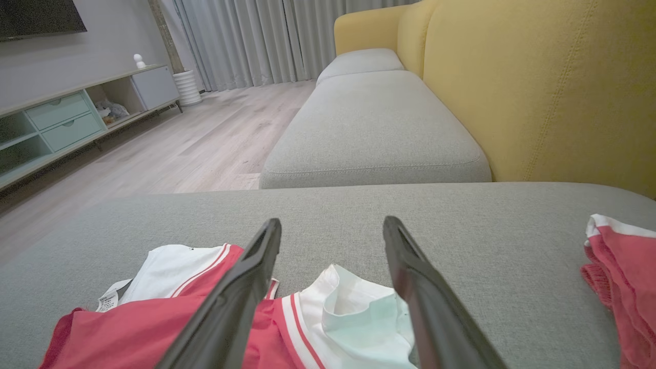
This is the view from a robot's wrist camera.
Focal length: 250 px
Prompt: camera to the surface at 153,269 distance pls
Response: 30 cm

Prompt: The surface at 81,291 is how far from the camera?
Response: 31 cm

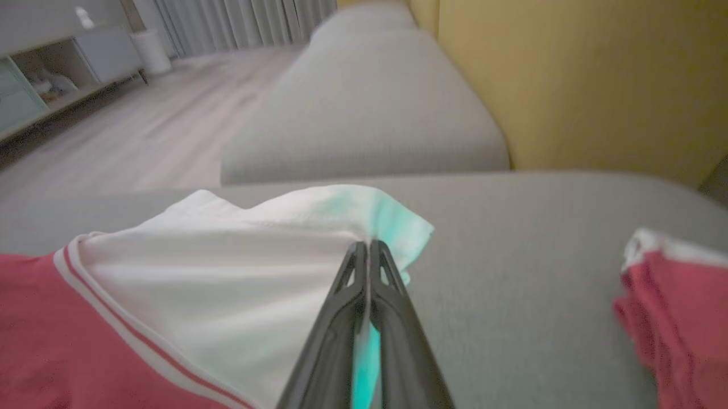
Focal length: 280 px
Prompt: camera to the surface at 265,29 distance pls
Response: 301 cm

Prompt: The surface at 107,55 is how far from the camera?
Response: 199 cm

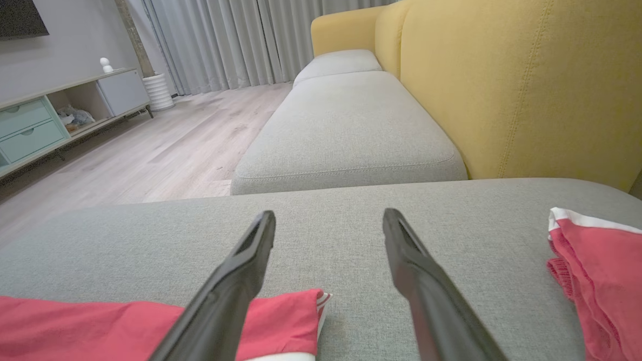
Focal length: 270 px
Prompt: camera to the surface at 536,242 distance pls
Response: 28 cm

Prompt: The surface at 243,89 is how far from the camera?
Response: 353 cm

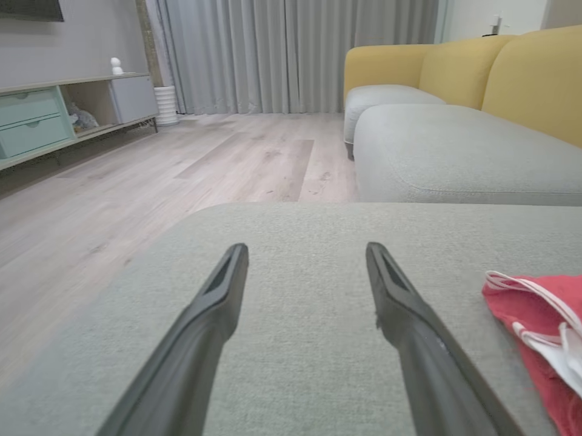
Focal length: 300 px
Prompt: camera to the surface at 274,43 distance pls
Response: 331 cm

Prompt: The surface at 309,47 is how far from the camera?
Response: 329 cm

